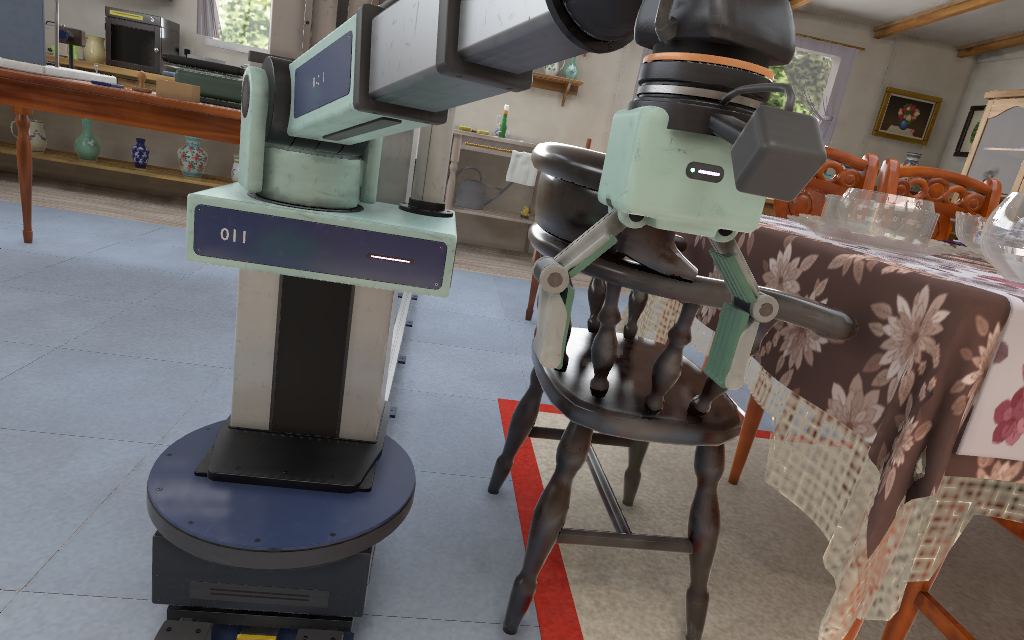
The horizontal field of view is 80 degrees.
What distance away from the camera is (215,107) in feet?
7.230

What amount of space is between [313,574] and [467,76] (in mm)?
811

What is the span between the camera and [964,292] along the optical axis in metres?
0.756

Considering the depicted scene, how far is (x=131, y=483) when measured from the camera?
1.330 m

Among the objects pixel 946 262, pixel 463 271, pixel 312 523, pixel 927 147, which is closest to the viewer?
pixel 312 523

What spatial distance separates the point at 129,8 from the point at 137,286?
2881mm

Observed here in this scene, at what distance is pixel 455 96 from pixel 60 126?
521.6cm

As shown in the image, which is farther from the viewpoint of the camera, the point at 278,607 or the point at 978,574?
the point at 978,574

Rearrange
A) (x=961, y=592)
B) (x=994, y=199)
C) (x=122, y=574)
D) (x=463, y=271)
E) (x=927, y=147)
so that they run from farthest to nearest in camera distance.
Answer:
1. (x=927, y=147)
2. (x=463, y=271)
3. (x=994, y=199)
4. (x=961, y=592)
5. (x=122, y=574)

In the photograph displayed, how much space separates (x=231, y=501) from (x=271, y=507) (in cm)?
6.2

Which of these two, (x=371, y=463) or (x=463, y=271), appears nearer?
(x=371, y=463)

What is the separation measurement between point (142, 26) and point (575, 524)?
432.9cm

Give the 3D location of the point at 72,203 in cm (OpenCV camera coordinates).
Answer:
(-276.2, -73.2, 385.6)

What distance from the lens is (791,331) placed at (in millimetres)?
1057

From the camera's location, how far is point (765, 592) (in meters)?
1.349

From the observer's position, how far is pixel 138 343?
6.646 feet

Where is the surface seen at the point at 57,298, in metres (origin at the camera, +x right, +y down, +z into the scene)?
(-1.690, -0.080, 2.281)

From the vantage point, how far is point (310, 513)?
3.157 feet

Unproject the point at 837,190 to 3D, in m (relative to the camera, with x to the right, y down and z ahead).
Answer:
(1.062, -0.423, 2.002)

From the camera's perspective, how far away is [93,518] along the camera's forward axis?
1.207 meters

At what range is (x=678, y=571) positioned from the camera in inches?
53.80

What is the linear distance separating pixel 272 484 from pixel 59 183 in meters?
4.605

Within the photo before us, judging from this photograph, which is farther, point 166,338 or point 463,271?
point 463,271
